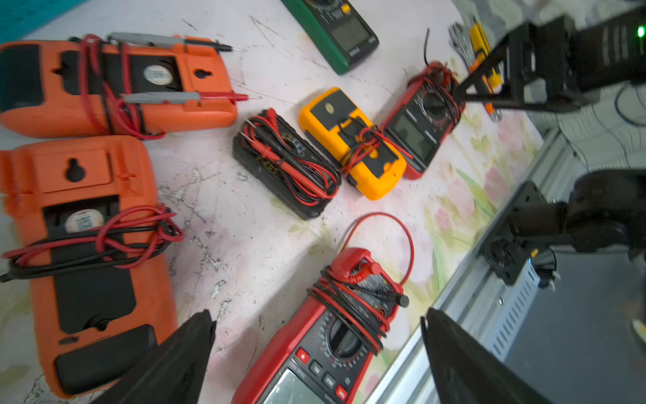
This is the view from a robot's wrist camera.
[INFO] the red-and-black multimeter at x=425, y=116 z-depth: 32.9 cm
[INFO] the red-and-black multimeter at x=425, y=116 L/R of the gripper: Right
[INFO] hand-frame displacement to the red multimeter at x=310, y=366: Left 0.7 cm, down 11.4 cm and forward 4.6 cm
[INFO] the orange multimeter at x=104, y=310 left-right relation to gripper: Left
[INFO] remaining TCP advance to the orange multimeter at x=104, y=310: 4.7 cm
[INFO] up-down alignment to the red-and-black multimeter at x=425, y=116, tool frame: Up 3.6 cm
